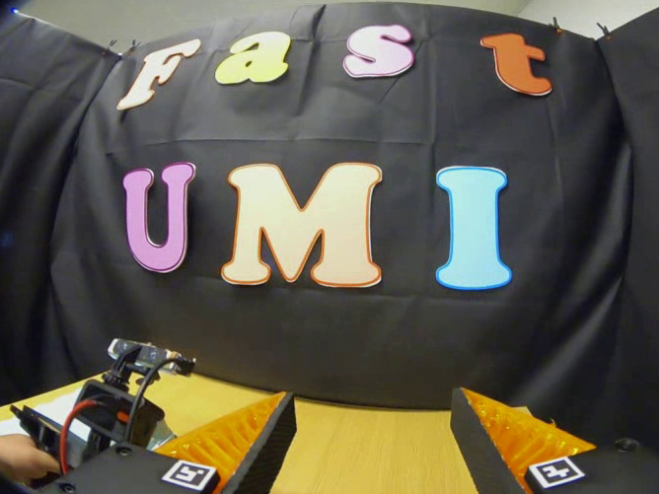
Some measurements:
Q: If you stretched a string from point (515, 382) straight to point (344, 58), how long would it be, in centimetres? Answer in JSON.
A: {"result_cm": 105.2}
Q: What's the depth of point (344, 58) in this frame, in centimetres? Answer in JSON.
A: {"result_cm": 71.0}
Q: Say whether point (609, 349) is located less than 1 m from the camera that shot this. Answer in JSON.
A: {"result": true}
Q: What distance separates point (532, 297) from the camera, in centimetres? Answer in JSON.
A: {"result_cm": 58.2}
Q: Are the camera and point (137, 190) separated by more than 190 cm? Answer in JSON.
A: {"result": false}
